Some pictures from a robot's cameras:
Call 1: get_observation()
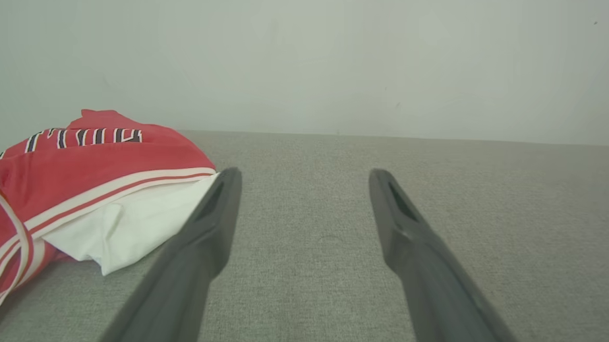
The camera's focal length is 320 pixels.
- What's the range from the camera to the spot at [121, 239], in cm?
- 23.8 centimeters
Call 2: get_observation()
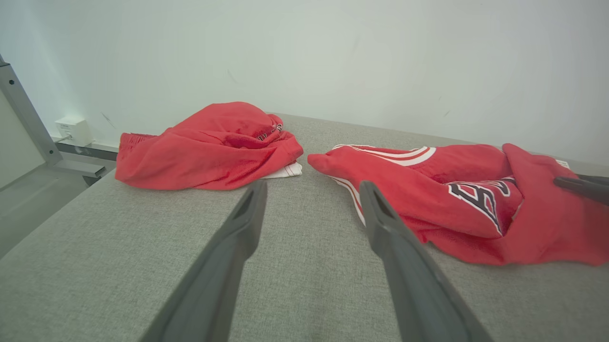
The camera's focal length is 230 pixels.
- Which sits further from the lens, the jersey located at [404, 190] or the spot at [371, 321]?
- The jersey located at [404, 190]
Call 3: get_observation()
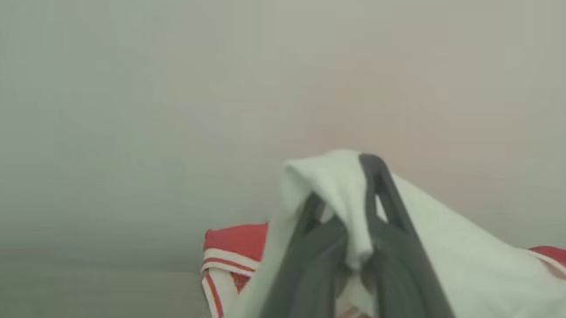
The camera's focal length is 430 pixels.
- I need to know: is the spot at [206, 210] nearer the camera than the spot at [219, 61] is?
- No
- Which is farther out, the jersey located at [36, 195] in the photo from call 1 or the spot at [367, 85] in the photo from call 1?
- The spot at [367, 85] in the photo from call 1
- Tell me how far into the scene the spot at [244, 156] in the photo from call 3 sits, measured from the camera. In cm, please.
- 42.7 centimeters
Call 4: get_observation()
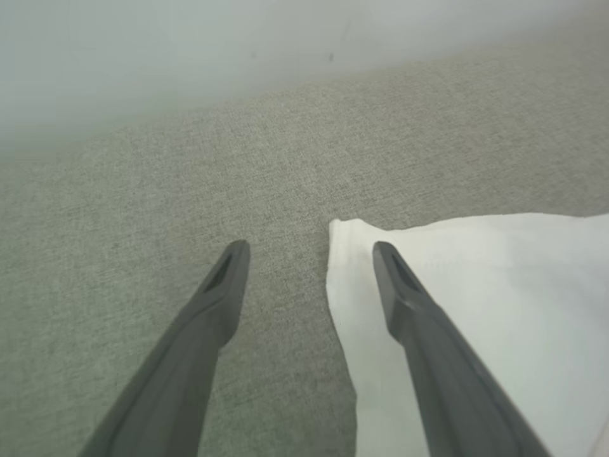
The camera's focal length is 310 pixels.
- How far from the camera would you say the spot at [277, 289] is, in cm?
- 11.4 centimeters
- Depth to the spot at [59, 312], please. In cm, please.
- 10.5 centimeters
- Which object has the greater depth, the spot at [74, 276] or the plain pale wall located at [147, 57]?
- The plain pale wall located at [147, 57]
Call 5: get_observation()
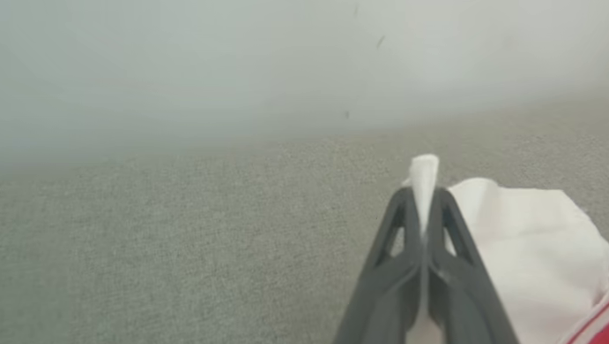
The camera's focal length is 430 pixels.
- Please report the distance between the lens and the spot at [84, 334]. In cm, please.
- 19.5 centimeters
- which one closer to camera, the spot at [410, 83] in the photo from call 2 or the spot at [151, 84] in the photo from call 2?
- The spot at [410, 83] in the photo from call 2
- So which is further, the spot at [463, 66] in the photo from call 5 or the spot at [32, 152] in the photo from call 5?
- The spot at [463, 66] in the photo from call 5
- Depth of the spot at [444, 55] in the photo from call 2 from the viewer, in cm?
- 51.2 centimeters
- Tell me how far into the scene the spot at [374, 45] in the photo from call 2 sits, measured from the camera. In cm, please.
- 52.3 centimeters
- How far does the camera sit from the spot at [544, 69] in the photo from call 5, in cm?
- 55.1 centimeters
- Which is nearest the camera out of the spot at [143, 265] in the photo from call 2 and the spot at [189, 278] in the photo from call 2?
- The spot at [189, 278] in the photo from call 2
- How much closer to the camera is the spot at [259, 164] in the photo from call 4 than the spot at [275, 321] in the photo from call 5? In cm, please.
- 5.2 centimeters
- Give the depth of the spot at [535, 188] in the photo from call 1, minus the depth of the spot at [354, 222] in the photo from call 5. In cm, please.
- 12.4 centimeters
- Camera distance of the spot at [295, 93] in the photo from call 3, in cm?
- 40.5 centimeters
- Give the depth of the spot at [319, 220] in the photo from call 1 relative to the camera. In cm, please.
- 30.1 centimeters
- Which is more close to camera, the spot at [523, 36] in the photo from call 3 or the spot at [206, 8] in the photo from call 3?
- The spot at [206, 8] in the photo from call 3
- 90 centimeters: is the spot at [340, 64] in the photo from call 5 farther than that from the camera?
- No
